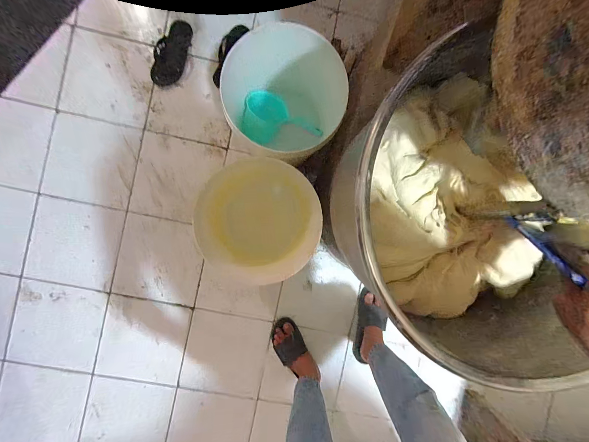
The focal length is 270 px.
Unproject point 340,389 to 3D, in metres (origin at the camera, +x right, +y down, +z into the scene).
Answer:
(0.177, 0.647, 1.041)

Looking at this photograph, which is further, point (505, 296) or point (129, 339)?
point (129, 339)

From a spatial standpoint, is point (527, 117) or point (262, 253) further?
point (262, 253)

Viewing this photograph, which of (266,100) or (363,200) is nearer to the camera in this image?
(363,200)

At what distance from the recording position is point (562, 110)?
22.4 centimetres

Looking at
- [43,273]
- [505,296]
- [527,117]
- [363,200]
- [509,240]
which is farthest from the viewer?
[43,273]

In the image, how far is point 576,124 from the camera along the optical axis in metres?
0.220

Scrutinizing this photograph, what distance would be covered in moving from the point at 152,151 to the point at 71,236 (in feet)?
1.336

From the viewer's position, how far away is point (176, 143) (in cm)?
94.5

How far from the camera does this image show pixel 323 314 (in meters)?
1.055

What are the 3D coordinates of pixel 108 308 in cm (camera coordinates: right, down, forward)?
(-64.9, 30.4, 94.2)

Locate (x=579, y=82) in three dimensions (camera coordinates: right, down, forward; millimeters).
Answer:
(219, -106, 207)

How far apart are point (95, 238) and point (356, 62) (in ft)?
3.524

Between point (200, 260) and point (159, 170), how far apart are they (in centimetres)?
34.8

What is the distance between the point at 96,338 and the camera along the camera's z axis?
37.98 inches

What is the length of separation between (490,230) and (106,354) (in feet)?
3.996

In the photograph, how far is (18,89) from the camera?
877 mm

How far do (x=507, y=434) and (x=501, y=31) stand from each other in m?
1.219

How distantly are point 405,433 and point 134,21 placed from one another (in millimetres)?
1406

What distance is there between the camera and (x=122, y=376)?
98.7cm

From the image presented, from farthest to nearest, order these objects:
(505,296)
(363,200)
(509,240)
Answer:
(505,296) > (509,240) > (363,200)

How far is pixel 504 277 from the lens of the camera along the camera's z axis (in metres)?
0.520

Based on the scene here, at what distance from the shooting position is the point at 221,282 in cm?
97.9
